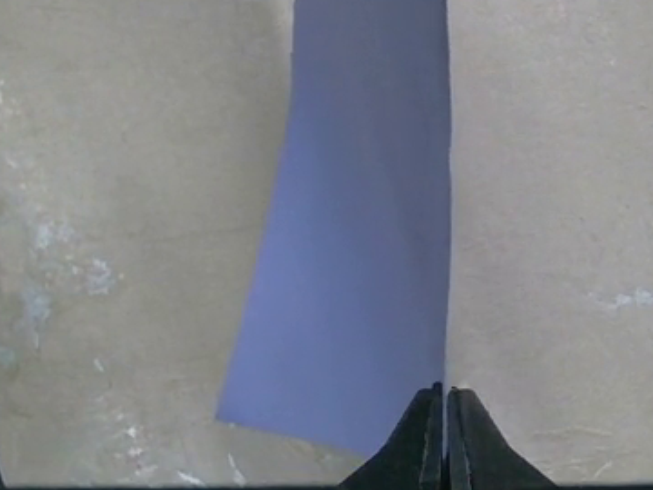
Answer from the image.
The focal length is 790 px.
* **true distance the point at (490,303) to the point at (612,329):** 0.047 m
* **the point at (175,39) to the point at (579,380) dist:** 0.199 m
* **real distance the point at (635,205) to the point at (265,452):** 0.164 m
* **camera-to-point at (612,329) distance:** 0.282 m
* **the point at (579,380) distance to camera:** 0.282 m
